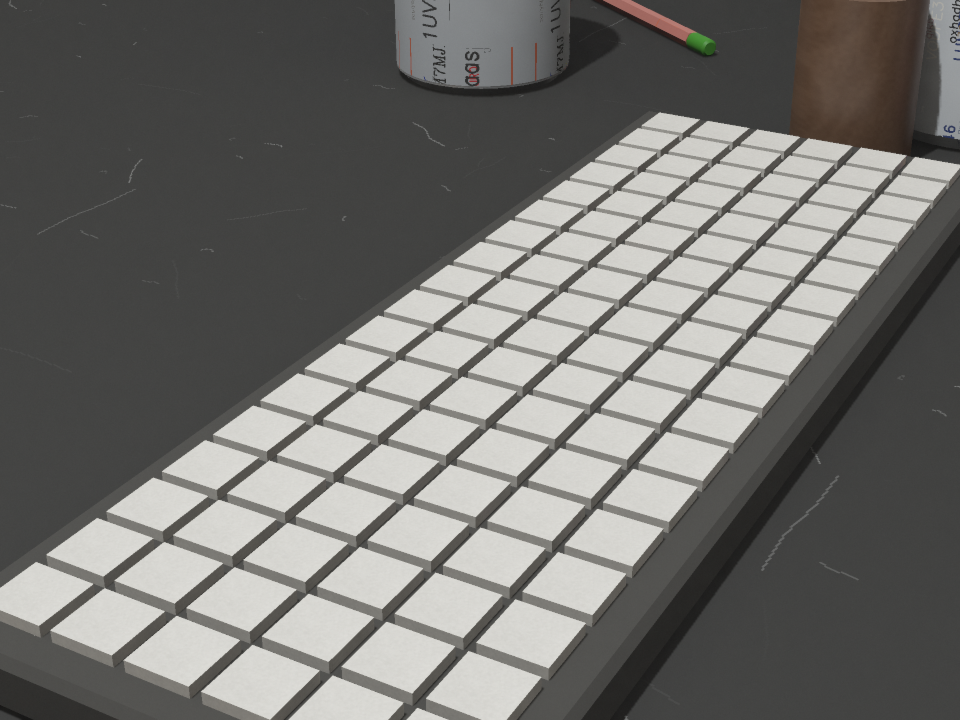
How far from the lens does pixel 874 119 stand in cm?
56.1

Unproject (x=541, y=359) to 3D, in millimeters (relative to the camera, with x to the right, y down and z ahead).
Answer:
(16, 0, 414)

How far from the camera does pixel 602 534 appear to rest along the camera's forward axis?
343 mm

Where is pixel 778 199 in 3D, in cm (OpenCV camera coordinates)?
(9.6, -5.2, 50.8)

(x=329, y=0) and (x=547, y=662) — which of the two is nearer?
(x=547, y=662)

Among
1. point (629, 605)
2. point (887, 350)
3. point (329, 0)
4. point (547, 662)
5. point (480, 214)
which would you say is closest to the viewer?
point (547, 662)

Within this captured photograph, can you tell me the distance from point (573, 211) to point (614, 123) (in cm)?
13.2

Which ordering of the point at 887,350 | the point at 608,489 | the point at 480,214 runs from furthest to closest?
the point at 480,214, the point at 887,350, the point at 608,489

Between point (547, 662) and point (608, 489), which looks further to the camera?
point (608, 489)

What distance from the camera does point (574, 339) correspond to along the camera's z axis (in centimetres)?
42.3

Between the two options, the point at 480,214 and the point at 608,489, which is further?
the point at 480,214

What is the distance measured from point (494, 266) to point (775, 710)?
0.185 metres

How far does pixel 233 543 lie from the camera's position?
34.1 centimetres

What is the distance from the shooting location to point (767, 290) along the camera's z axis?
449mm

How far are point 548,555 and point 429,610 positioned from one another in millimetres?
34

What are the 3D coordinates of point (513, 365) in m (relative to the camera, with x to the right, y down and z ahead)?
(0.009, 0.001, 0.411)

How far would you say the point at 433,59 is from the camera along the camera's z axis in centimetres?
64.8

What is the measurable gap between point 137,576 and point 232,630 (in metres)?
0.028

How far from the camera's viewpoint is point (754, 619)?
34.4 centimetres

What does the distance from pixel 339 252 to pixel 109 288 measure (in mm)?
74

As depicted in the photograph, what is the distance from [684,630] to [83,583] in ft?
0.418

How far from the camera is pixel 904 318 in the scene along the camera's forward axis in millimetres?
465

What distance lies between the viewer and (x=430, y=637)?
1.023 ft
